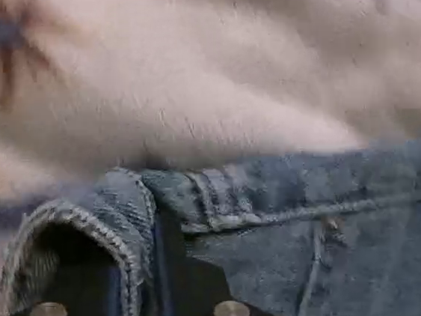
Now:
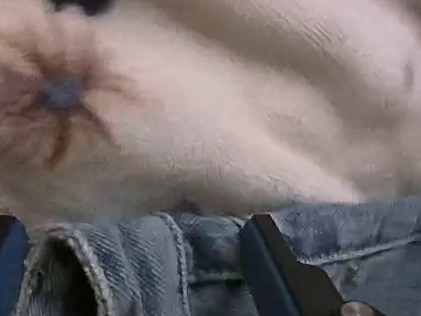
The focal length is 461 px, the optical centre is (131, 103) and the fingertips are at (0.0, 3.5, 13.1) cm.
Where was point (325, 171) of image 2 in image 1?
[307, 106]
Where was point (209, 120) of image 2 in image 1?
[157, 53]
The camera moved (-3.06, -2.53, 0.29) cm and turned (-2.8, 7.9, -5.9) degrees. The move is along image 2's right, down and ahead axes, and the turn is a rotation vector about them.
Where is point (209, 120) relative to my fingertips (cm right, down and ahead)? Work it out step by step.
In image 1: (157, 53)
Lens distortion: small
With the camera's turn undone = (157, 53) rotated by (2.8, -7.9, 5.9) degrees = (100, 30)
Parallax in x = 100 - 209 = -109 px
Pixels from centre = 100 - 131 = -31 px
Depth = (focal length * move right - pixels from centre * move ahead) / parallax = (461 * (-3.06) - (-31) * 0.29) / (-109) = (-1410.66 - (-8.99)) / (-109) = -1401.67 / (-109) = 12.9 cm
Right of the camera = (x - centre x) * depth / focal length = (209 - 131) * 12.9 / 461 = 2.2 cm
Down from the camera = (y - centre y) * depth / focal length = (120 - 103) * 12.9 / 461 = 0.5 cm
Offset = (right, down, depth) - fingertips = (2.2, 0.5, 12.9) - (0.0, 3.5, 13.1) = (2.2, -3.0, -0.2) cm
Is that point where the fingertips would close? no
